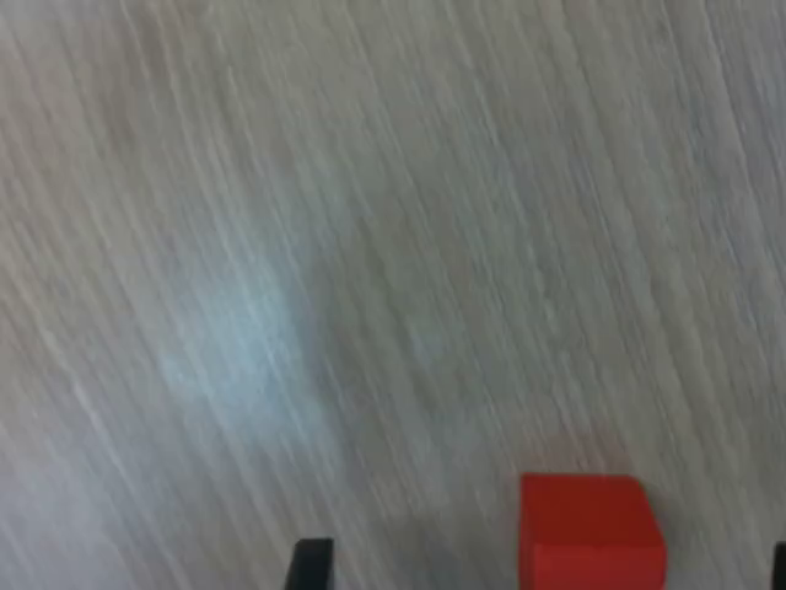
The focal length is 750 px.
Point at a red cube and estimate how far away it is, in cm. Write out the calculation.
Pixel: (591, 535)
Endpoints: (521, 531), (660, 531)
Span in pixels = 660 − 521 = 139 px
Physical span ≈ 2.7 cm
Distance from the camera = focal length × physical span ÷ span in pixels = 750 × 2.7 ÷ 139 = 14.6 cm
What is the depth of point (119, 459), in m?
0.174
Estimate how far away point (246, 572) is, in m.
0.181
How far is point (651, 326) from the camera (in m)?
0.157
